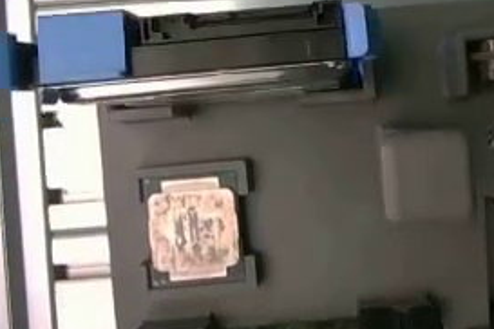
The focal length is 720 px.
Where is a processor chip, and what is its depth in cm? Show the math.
Location: (194, 225)
Edges: (189, 179), (197, 278)
Span in pixels = √((197 − 189)² + (278 − 179)²) = 99 px
True span ≈ 4.9 cm
Distance = focal length × true span ÷ span in pixels = 720 × 4.9 ÷ 99 = 35.6 cm
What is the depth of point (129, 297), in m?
0.362
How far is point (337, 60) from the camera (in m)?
0.219
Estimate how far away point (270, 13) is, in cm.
21.8
